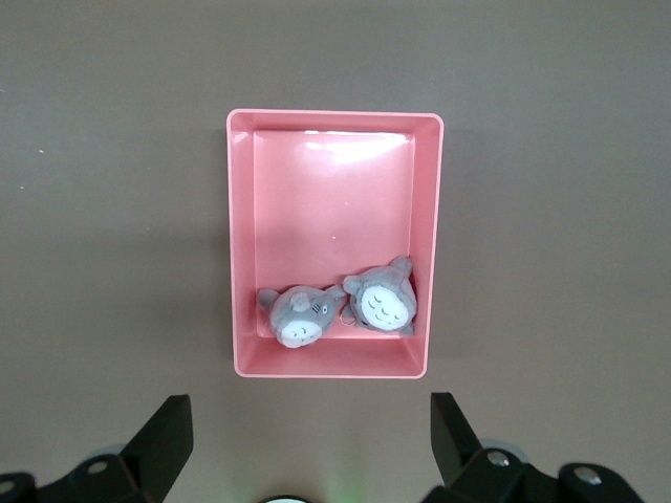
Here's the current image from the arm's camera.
Am I closer to the pink bin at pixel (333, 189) or to the small grey plush toy at pixel (383, 301)?
small grey plush toy
